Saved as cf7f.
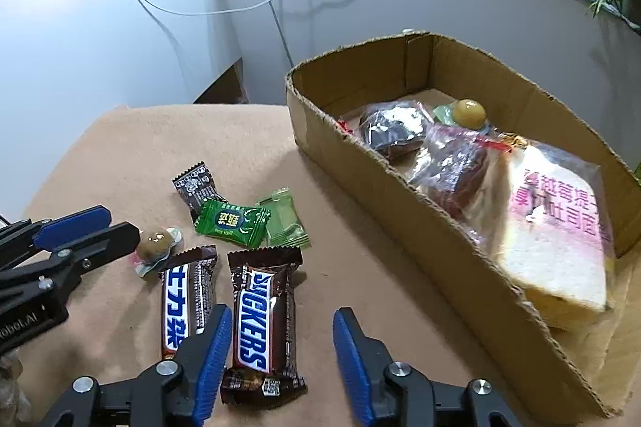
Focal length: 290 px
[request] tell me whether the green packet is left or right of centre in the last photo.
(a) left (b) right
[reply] (a)
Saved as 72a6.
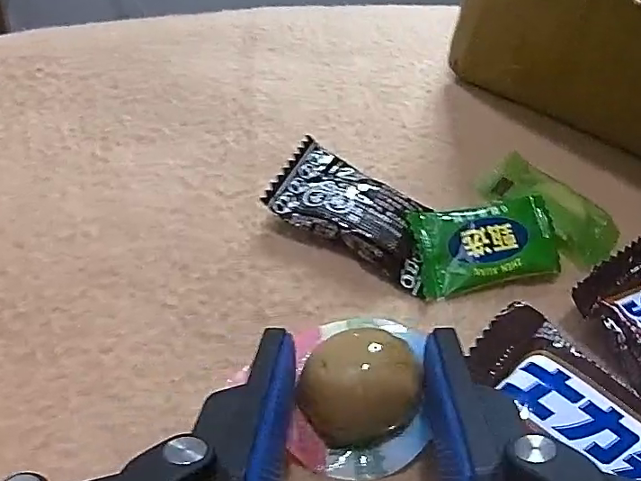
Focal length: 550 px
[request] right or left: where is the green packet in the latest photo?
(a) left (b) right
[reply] (b)
